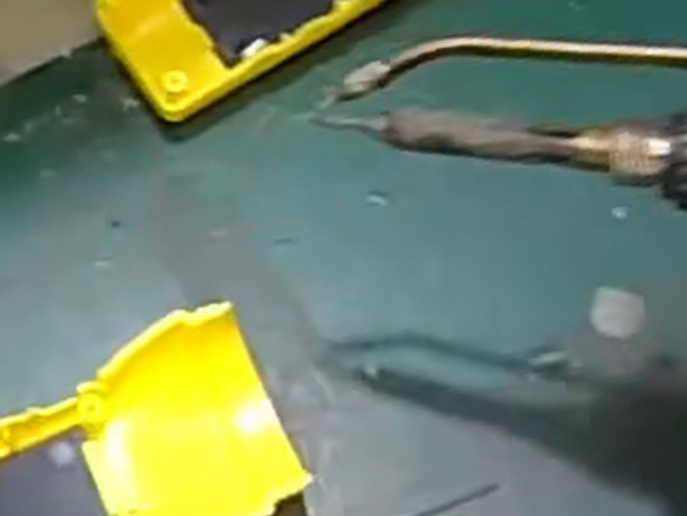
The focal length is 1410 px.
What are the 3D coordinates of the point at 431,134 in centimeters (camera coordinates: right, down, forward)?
(1.7, -2.4, 27.9)

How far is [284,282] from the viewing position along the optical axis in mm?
382

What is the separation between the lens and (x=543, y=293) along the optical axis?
386mm

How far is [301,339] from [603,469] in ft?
0.270

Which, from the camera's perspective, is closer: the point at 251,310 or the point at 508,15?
the point at 251,310

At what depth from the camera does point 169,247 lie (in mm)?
382

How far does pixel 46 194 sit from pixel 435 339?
0.113m

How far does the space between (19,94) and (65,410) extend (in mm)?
102

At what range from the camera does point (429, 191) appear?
0.396 metres

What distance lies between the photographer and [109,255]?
1.249ft

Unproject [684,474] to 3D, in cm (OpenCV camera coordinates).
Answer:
(8.3, 5.3, 36.5)

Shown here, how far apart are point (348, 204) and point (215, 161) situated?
39mm

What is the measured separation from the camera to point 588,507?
1.181 feet

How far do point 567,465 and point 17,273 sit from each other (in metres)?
0.152

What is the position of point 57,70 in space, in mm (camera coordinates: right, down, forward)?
(-82, -54, 399)

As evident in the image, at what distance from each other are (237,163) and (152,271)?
0.040m

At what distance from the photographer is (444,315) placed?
1.256 ft

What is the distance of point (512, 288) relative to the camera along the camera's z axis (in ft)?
1.267

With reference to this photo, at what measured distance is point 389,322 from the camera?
0.381 m
